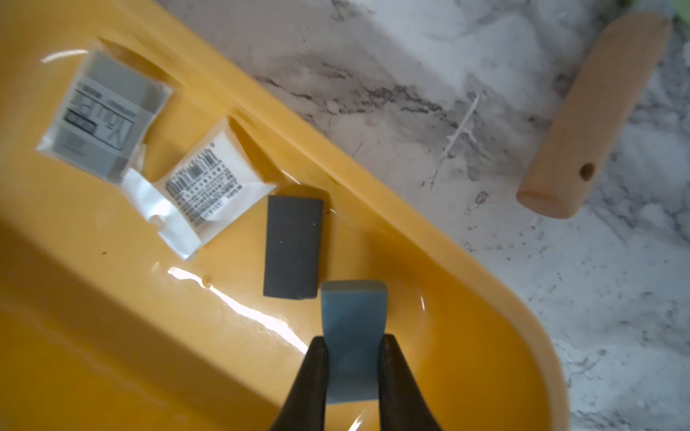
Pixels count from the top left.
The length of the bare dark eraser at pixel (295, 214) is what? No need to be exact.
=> Around 4 cm
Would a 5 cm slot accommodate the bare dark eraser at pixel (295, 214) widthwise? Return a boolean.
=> True
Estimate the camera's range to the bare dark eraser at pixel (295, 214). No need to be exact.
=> Around 11 cm
